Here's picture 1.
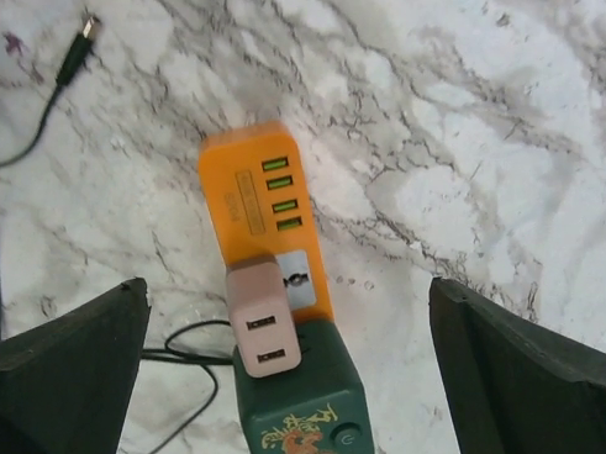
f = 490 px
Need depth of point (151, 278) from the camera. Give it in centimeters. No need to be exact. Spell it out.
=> twenty-seven centimetres
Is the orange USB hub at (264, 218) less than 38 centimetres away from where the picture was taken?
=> yes
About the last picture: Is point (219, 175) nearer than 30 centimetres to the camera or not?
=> yes
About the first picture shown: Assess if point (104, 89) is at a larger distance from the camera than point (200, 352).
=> no
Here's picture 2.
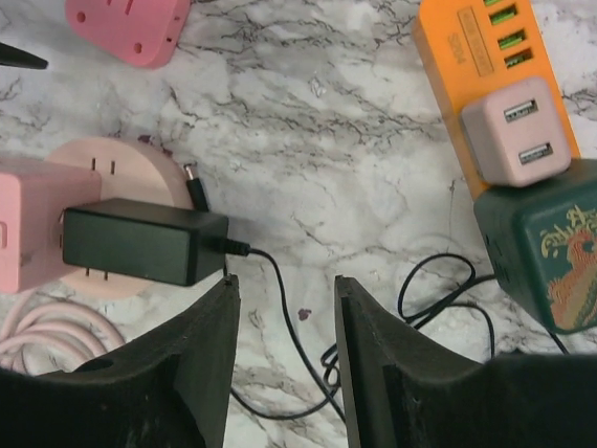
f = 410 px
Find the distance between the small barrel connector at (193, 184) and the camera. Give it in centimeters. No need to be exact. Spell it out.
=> twenty-six centimetres
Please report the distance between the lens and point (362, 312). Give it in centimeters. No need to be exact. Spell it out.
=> eleven centimetres
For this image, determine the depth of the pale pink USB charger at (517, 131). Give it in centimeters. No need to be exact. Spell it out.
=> sixteen centimetres
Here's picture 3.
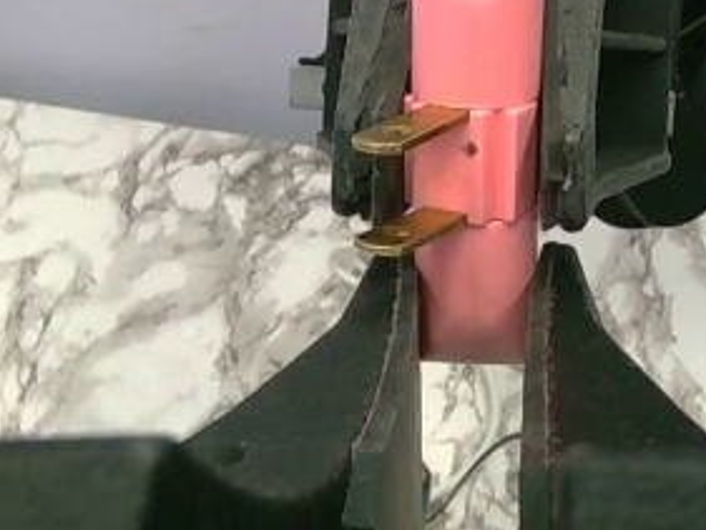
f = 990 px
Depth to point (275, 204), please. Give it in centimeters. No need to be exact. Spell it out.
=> eighty centimetres
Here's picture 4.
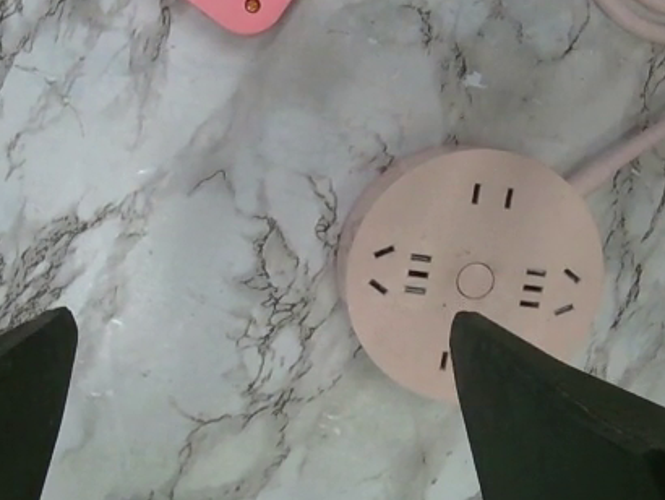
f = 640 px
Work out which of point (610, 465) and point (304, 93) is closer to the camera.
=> point (610, 465)
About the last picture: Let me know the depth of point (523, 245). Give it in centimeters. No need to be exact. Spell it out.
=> twenty-five centimetres
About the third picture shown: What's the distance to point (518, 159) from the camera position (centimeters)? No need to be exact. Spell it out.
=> twelve centimetres
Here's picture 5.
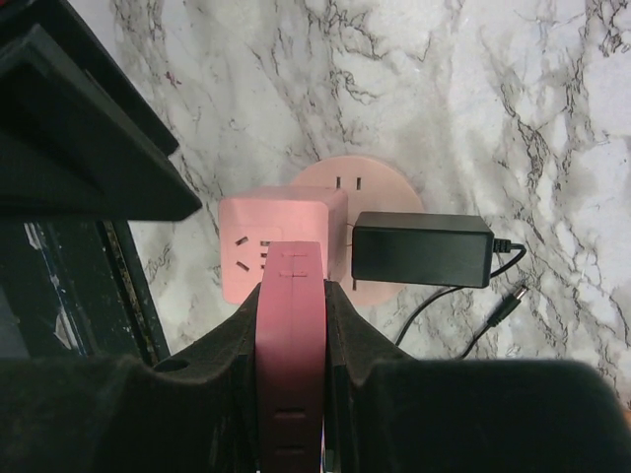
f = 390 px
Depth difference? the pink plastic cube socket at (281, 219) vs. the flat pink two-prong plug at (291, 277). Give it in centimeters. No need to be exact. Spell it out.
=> nine centimetres
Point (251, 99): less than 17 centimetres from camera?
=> no
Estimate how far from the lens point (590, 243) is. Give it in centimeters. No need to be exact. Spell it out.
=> twenty-five centimetres
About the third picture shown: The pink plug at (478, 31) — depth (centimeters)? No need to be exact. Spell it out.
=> eleven centimetres
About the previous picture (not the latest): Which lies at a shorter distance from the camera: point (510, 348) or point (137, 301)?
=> point (510, 348)
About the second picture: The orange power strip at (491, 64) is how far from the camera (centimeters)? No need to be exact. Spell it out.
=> twenty centimetres
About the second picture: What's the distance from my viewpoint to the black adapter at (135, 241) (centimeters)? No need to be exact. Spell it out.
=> twenty centimetres
